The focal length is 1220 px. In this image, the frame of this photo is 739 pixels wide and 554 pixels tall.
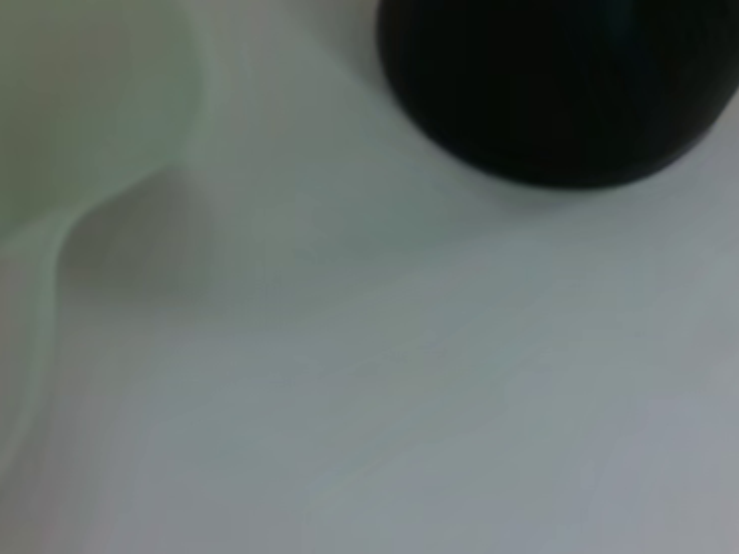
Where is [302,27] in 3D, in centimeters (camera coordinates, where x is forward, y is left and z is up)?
(26.9, 1.5, 5.6)

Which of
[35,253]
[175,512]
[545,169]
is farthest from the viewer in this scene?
[545,169]

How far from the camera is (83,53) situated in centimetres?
22.3

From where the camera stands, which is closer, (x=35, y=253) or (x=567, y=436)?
(x=35, y=253)

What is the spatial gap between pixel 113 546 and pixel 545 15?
4.80 inches

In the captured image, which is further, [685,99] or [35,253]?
[685,99]

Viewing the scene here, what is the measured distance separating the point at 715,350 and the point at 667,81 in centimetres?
5.4

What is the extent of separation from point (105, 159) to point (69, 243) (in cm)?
2.8

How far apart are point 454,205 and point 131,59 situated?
0.075m

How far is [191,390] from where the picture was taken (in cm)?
23.0

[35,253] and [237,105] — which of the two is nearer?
[35,253]

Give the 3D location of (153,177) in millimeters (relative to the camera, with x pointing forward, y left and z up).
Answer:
(249, 44, 20)

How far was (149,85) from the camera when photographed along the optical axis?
215 mm

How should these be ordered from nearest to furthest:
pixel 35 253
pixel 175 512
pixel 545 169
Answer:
1. pixel 35 253
2. pixel 175 512
3. pixel 545 169

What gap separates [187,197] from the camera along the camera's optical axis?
24.7 cm

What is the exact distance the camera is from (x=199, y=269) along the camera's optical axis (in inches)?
9.47

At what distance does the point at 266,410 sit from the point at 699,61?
102 mm

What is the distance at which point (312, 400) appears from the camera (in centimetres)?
23.2

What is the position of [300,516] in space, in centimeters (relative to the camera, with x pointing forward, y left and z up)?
(22.2, 1.3, -4.3)

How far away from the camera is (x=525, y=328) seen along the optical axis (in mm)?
243

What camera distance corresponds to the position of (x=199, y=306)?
0.779 ft

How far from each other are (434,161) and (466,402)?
53 mm

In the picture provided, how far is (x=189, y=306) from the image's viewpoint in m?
0.237
